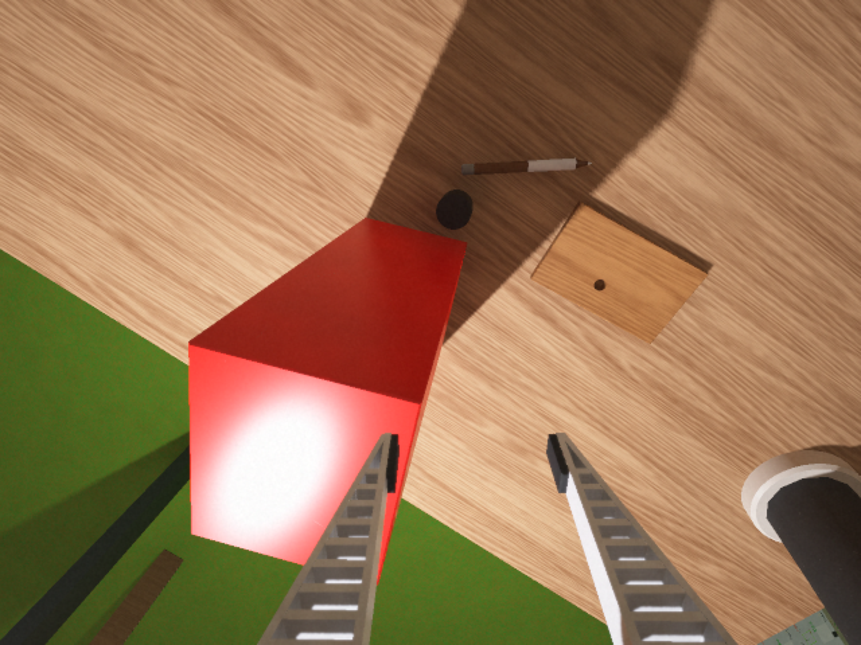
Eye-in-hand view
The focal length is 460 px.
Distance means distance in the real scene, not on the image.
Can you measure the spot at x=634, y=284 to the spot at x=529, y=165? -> 4.7 in
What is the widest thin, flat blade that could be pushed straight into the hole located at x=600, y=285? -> 0.4 in
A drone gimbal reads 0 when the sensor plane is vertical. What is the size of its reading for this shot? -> 65 degrees
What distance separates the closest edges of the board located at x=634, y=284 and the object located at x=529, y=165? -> 0.9 in
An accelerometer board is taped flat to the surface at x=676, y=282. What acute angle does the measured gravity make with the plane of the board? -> 90 degrees
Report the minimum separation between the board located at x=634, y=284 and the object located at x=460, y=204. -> 2.5 in
